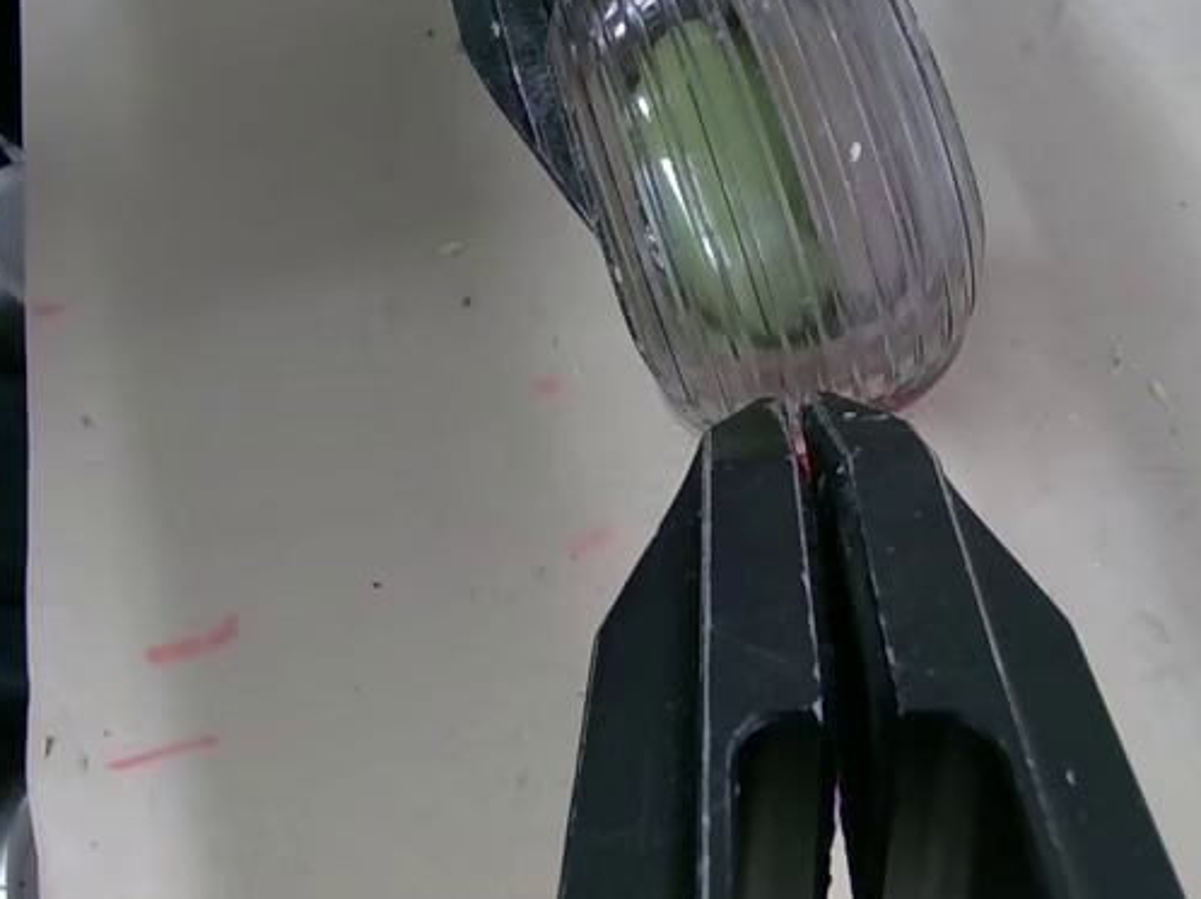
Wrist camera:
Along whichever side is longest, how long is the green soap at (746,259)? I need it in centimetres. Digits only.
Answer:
4.5
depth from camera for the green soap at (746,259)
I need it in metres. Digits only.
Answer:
0.124
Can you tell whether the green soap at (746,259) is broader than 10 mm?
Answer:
yes
